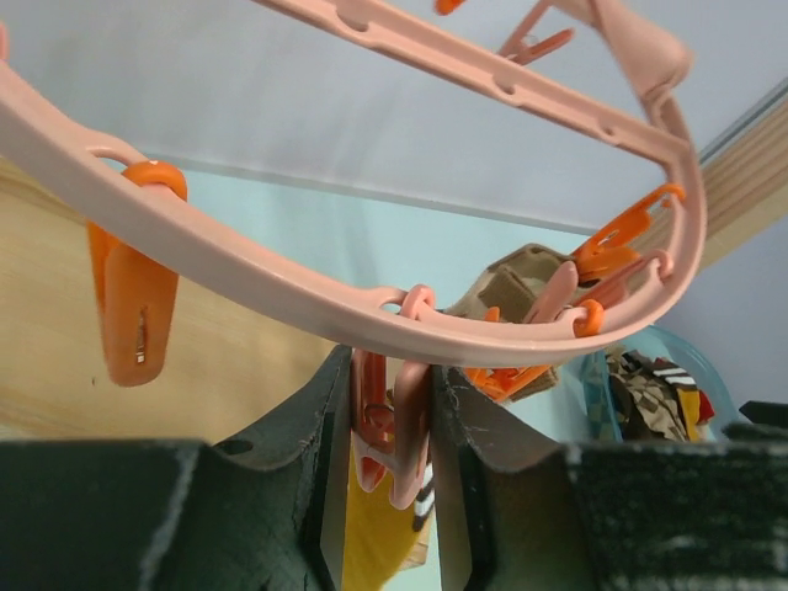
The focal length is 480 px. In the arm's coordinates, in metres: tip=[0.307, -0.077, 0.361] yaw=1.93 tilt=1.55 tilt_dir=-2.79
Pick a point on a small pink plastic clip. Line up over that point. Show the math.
Small pink plastic clip: at (394, 462)
Going straight down, the gripper lands at: (228, 556)
Offset right in the picture ≈ 0.000 m
Offset up in the picture ≈ -0.034 m (measured in the arm's xy plane; from this camera angle, the point appears above the landing spot)
Picture right, in the arm's axes = (cos(yaw), sin(yaw)) = (cos(1.93), sin(1.93)) = (-0.352, 0.936)
Picture up, in the arm's axes = (-sin(yaw), cos(yaw)) = (-0.936, -0.352)
Move = offset right * picture right + offset up * picture up = 0.000 * (-0.352, 0.936) + (-0.034) * (-0.936, -0.352) = (0.032, 0.012) m
New position = tip + move = (0.307, -0.077) + (0.032, 0.012) = (0.339, -0.065) m
Distance to move = sqrt(0.032^2 + 0.012^2) = 0.034 m
Lined up already (within 0.02 m)? 0.034 >= 0.02, so no
